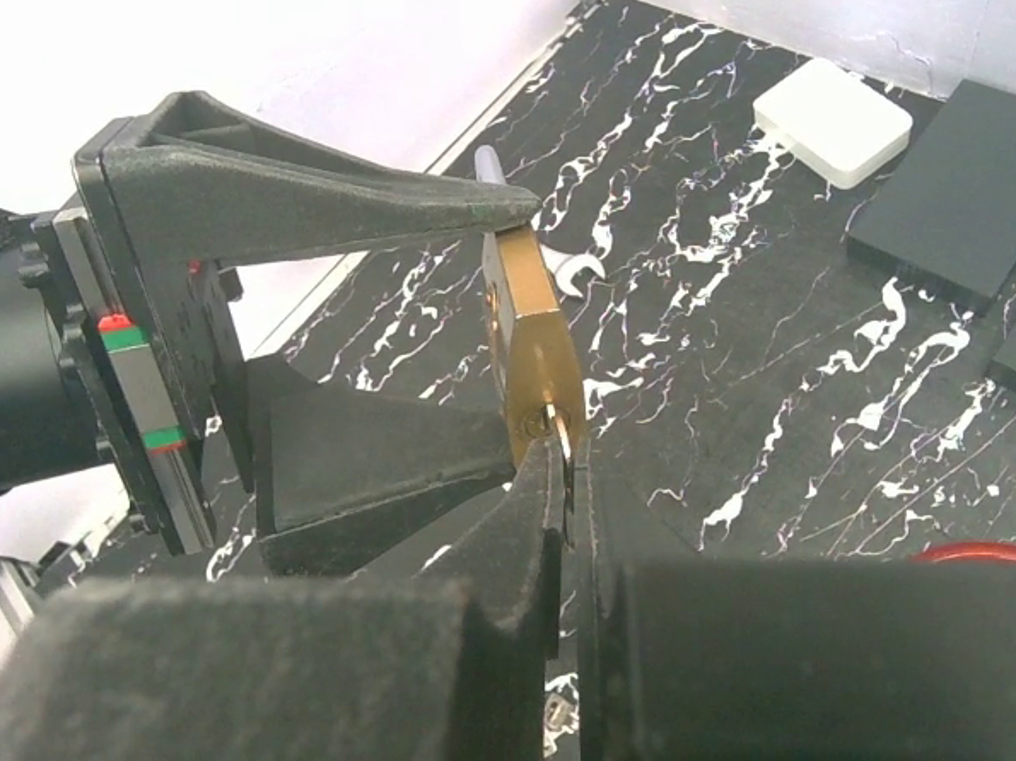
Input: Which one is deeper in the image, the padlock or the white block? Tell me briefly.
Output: The white block, I'd say.
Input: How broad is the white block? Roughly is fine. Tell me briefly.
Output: 0.08 metres wide.
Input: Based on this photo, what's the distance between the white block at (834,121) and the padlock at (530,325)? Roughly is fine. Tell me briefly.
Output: That's roughly 0.49 metres.
